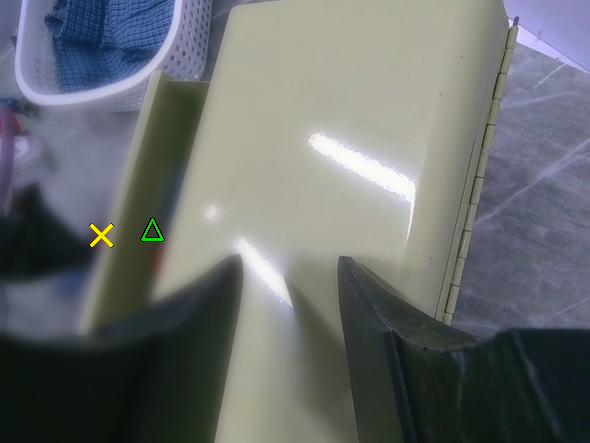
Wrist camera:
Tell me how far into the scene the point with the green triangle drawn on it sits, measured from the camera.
31.0 centimeters or so.

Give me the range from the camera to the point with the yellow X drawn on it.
About 44.4 centimeters from the camera.

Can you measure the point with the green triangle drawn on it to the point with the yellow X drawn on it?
Looks like 18.0 centimeters.

